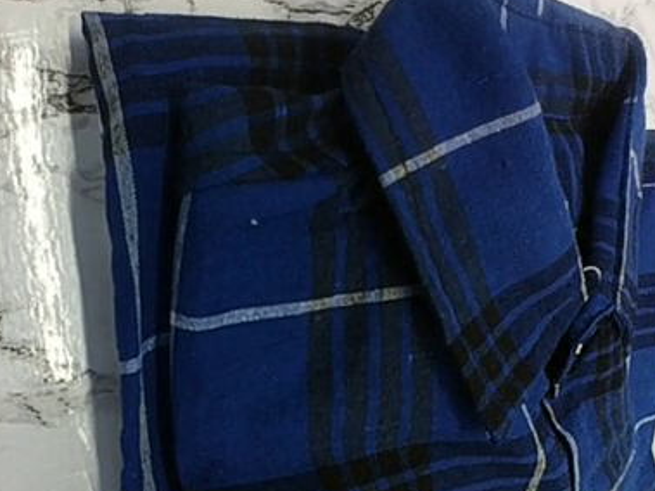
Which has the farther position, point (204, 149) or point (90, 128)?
point (90, 128)

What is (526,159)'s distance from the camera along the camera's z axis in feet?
0.462

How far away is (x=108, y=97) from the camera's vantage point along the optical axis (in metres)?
0.120

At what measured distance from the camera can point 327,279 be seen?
0.450 ft

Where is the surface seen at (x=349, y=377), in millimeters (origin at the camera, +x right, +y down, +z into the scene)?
(6, 33, 141)

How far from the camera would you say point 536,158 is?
0.464ft

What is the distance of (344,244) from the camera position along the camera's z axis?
139 mm

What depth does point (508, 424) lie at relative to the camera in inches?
5.80

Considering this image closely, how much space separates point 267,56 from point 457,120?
50 mm

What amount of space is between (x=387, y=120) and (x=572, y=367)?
12.1cm

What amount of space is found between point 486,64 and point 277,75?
52 millimetres

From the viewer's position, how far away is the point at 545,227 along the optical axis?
0.148 m

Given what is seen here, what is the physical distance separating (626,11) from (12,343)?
388 mm

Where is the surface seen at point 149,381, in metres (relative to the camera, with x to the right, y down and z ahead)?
(-0.040, 0.030, 0.124)

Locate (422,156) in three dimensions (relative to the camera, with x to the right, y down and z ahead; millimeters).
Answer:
(23, -21, 137)

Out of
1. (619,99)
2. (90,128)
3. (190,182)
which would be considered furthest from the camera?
(619,99)

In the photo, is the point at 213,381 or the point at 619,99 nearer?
the point at 213,381

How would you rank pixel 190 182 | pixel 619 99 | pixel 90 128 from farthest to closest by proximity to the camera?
pixel 619 99 → pixel 90 128 → pixel 190 182

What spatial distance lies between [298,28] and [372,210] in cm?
5.5

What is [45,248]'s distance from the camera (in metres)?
0.131

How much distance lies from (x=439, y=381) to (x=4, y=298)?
0.368ft

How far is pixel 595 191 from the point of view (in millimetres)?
197
